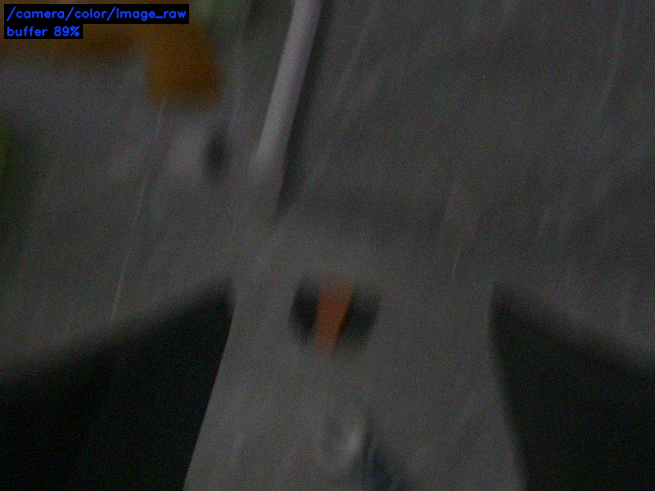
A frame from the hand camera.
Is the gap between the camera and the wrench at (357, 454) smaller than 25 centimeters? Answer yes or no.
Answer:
No
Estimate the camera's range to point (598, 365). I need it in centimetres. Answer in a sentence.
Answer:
Seen from the camera, point (598, 365) lies at a depth of 7.8 centimeters.
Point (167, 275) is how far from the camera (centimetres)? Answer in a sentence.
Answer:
The depth of point (167, 275) is 47.2 centimeters.
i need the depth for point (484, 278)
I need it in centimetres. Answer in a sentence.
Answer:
The camera sees point (484, 278) at a depth of 35.9 centimeters.
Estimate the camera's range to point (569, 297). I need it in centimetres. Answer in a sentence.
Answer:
The picture puts point (569, 297) at a depth of 33.5 centimeters.
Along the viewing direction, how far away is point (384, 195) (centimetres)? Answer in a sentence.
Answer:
Point (384, 195) is at a depth of 39.9 centimeters.
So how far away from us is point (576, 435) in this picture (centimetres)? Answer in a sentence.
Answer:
The camera depth at point (576, 435) is 8.1 centimeters.
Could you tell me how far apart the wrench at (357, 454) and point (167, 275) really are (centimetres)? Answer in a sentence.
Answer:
The 3D distance between the wrench at (357, 454) and point (167, 275) comes to 25.7 centimeters.
